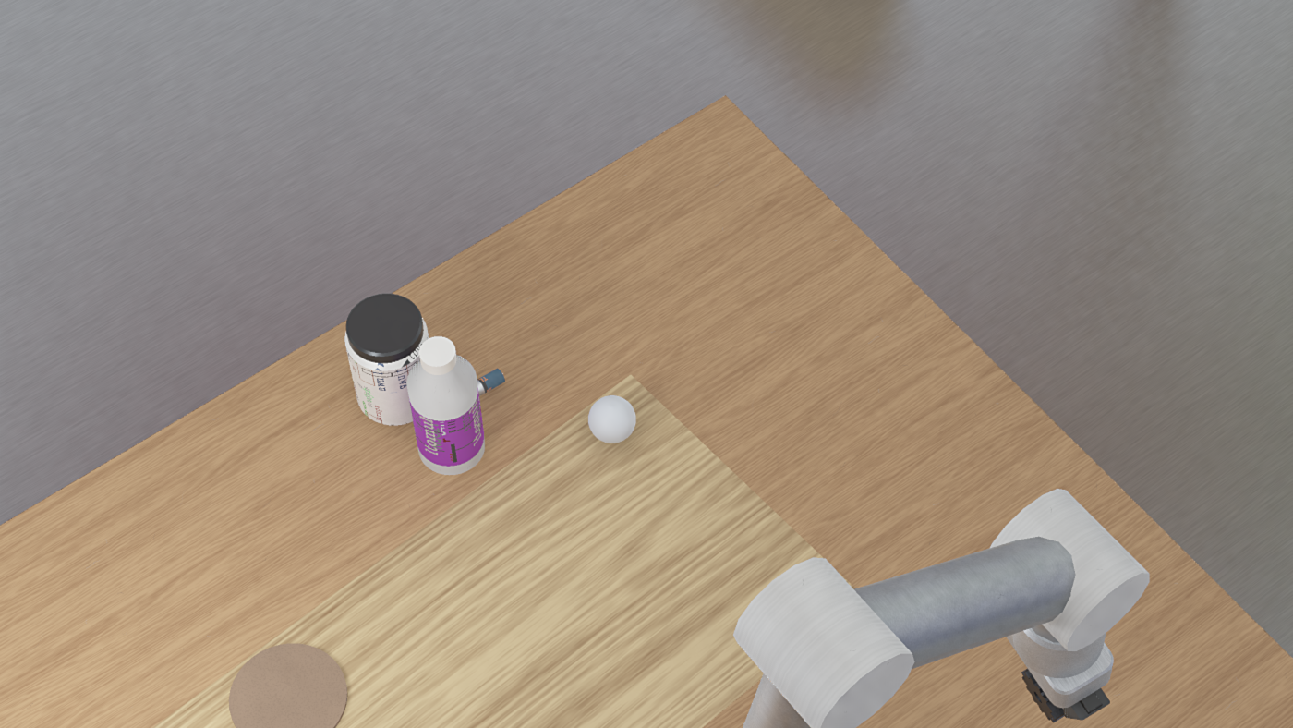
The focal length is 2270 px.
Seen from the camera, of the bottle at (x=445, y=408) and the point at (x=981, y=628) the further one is the bottle at (x=445, y=408).
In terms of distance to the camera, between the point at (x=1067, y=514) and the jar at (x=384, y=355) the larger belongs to the jar at (x=384, y=355).
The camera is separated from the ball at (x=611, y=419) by 1.98 meters.
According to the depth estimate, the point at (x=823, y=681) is 1.28 meters from the camera.
